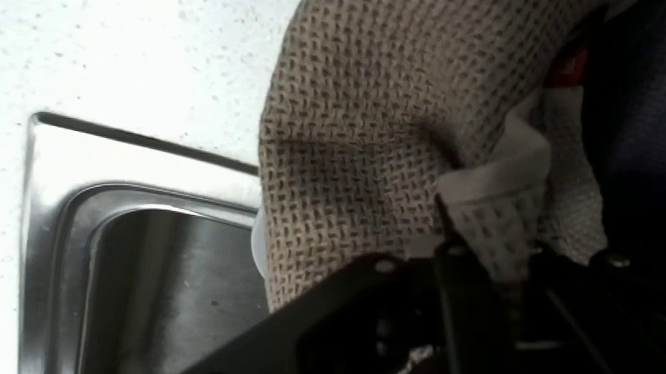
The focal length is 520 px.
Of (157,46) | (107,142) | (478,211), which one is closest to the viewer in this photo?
(478,211)

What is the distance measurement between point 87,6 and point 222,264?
31.6 cm

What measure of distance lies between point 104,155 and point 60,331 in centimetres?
17.1

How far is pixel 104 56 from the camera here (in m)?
0.27

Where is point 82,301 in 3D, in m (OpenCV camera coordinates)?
(-0.176, 0.081, 0.386)

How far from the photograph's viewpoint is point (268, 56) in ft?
0.88

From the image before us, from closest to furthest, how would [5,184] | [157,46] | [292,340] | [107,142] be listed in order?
[292,340] < [157,46] < [107,142] < [5,184]

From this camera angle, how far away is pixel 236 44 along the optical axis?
10.46 inches

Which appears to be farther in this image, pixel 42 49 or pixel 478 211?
pixel 42 49

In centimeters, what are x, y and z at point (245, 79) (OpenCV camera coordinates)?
(-4.5, -5.6, 27.7)

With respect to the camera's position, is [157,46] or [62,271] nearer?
[157,46]

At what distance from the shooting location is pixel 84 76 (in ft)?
0.92

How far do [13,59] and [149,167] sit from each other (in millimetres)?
85

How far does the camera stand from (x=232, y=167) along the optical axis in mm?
310

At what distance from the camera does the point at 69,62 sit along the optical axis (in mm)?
275

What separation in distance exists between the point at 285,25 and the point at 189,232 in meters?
0.29

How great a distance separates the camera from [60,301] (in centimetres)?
38.2

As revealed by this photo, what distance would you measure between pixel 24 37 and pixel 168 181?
10.2 cm

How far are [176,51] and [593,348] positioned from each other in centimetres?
24.1

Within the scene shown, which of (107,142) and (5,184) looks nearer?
(107,142)

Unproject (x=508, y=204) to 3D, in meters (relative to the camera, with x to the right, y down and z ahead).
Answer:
(0.044, 0.005, 0.129)

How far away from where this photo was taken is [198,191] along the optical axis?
0.32m

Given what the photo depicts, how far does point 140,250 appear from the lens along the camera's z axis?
0.47 m
